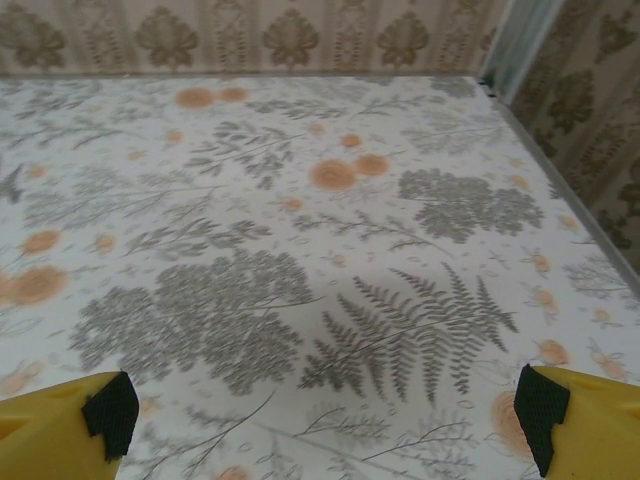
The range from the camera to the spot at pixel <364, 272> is 29.3 cm.
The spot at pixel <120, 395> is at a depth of 8.7 cm.
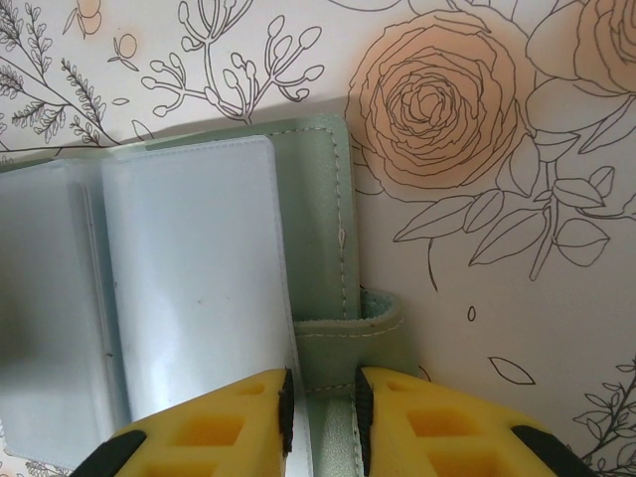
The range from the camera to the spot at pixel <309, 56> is 9.3 cm.
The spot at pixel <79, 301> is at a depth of 11.5 cm.
